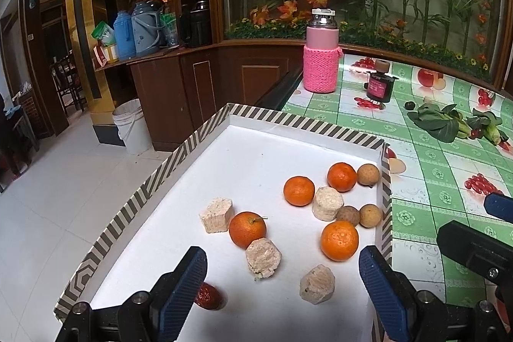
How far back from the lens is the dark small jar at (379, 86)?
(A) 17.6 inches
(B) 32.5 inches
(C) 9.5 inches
(A) 17.6 inches
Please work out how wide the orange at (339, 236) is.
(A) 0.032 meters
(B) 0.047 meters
(A) 0.032 meters
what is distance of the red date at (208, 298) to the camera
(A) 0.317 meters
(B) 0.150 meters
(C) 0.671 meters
(B) 0.150 meters
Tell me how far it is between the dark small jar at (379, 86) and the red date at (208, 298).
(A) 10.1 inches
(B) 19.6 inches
(B) 19.6 inches
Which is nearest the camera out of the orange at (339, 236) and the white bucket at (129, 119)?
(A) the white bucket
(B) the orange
(B) the orange
